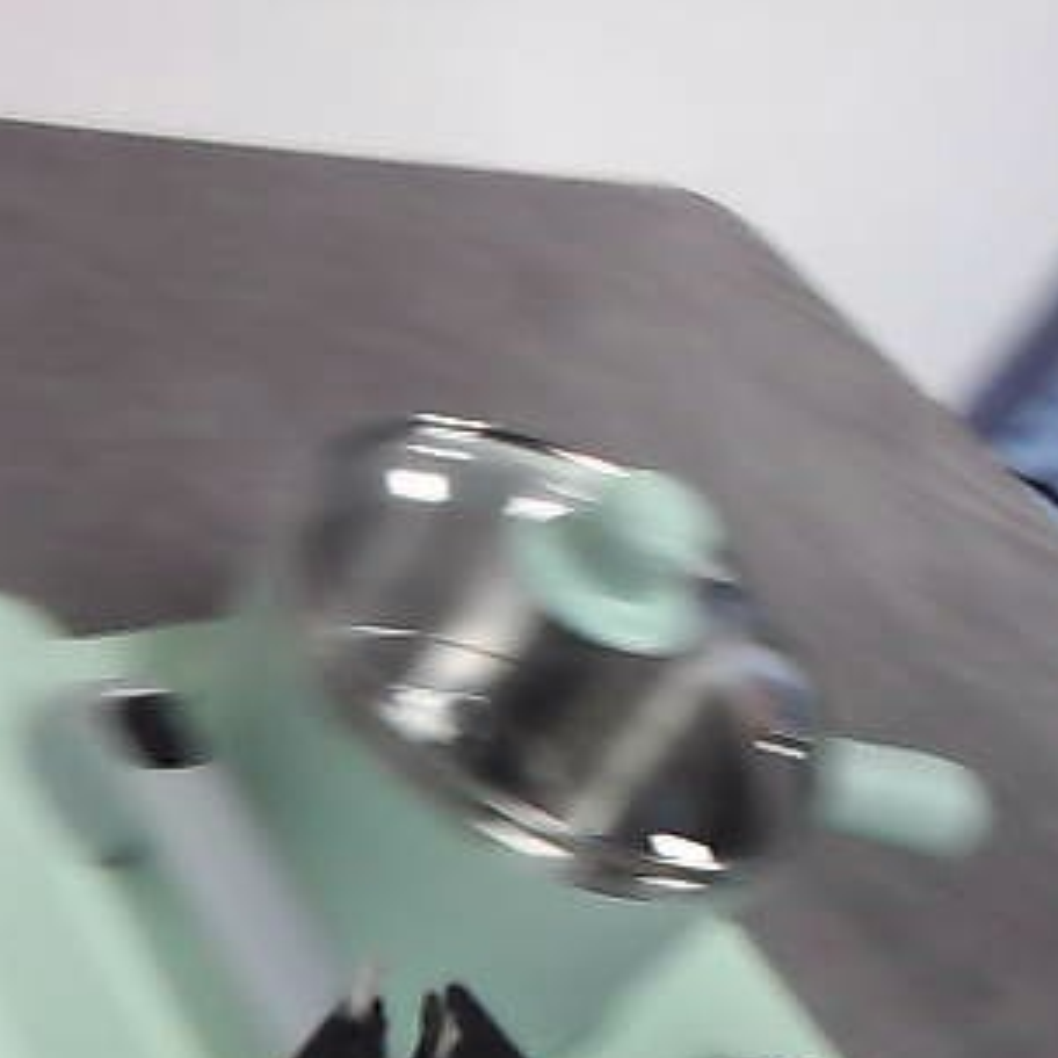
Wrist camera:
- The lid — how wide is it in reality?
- approximately 13.9 cm
